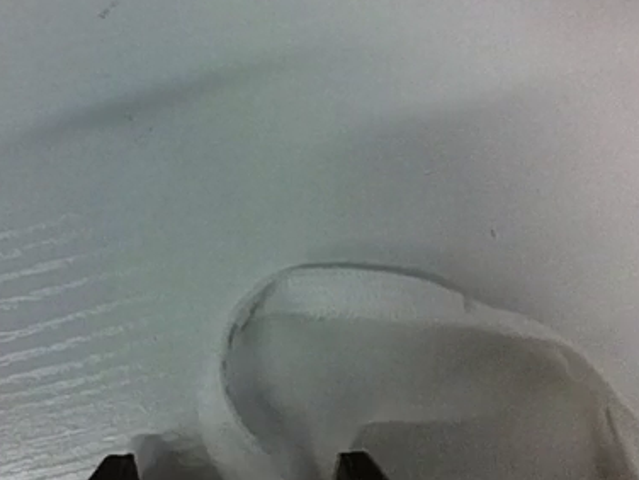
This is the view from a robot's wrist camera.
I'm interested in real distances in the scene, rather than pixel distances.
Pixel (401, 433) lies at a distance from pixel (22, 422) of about 2.8 inches.
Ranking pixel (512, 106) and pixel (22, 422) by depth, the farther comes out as pixel (512, 106).
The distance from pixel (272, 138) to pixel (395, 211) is 1.1 inches.
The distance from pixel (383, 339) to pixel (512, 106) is 2.4 inches.
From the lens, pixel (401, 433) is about 4.2 inches away.
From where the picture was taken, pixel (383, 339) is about 4.4 inches away.
